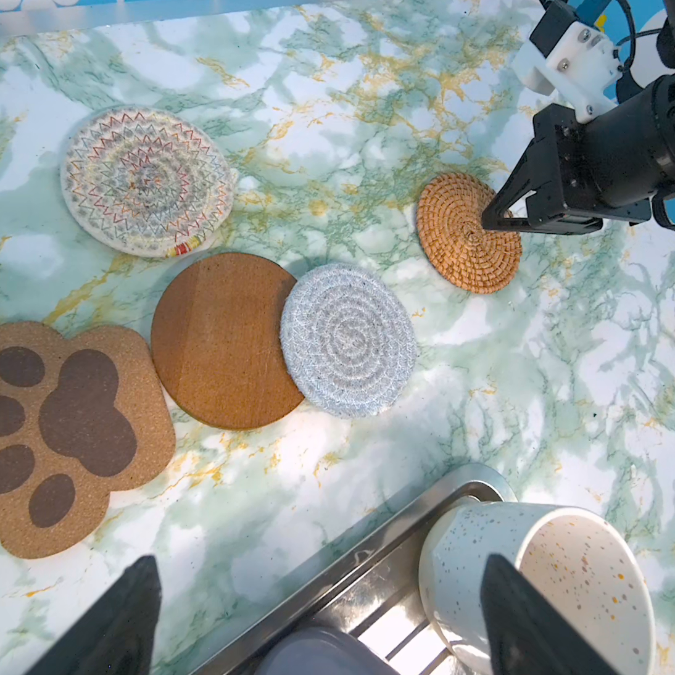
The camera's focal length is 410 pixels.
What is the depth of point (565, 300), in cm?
38.3
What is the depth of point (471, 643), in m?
0.225
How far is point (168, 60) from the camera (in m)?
0.314
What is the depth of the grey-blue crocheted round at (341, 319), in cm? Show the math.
True span ≈ 10.3 cm
Edge pixels: (327, 264), (367, 415)
Span in the image = √((367 − 327)² + (415 − 264)²) = 156 px
Depth = focal length × true span / span in the image = 410 × 10.3 / 156 = 27.1 cm
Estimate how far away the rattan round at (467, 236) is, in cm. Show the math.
True span ≈ 10.7 cm
Edge pixels: (433, 179), (499, 290)
Span in the image = √((499 − 433)² + (290 − 179)²) = 129 px
Depth = focal length × true span / span in the image = 410 × 10.7 / 129 = 34.0 cm
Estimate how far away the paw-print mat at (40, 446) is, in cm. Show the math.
True span ≈ 11.8 cm
Edge pixels: (11, 323), (65, 549)
Span in the image = √((65 − 11)² + (549 − 323)²) = 232 px
Depth = focal length × true span / span in the image = 410 × 11.8 / 232 = 20.9 cm
